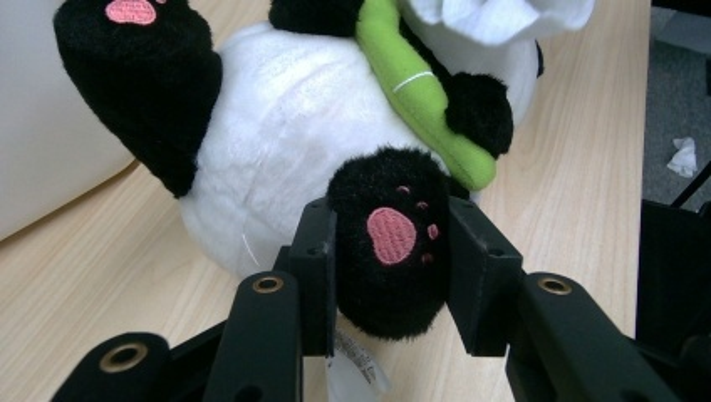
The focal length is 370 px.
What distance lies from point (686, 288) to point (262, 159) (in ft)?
1.126

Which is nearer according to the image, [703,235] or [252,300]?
[252,300]

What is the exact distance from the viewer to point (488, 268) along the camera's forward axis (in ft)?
0.238

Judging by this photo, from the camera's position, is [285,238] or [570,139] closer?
[285,238]

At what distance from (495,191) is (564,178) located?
4.5cm

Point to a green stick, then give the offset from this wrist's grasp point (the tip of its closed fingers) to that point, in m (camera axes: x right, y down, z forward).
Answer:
(411, 86), offset (0.010, -0.047, 0.012)

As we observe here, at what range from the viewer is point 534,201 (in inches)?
8.70

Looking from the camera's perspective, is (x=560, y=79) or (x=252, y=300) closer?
(x=252, y=300)

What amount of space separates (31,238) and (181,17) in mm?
206

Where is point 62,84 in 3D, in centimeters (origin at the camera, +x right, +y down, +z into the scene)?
(-15.2, -6.0, 18.7)

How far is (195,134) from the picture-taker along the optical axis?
0.430 ft

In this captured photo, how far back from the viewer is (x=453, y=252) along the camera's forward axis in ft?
0.294

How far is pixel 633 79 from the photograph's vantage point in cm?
26.9

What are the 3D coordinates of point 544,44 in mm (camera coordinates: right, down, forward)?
(153, -127, 293)

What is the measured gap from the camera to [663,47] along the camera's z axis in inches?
47.22

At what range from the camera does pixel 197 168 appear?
0.137 m

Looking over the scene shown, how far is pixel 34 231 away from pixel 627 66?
1.422 feet

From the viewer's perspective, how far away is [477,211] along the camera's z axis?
0.092m
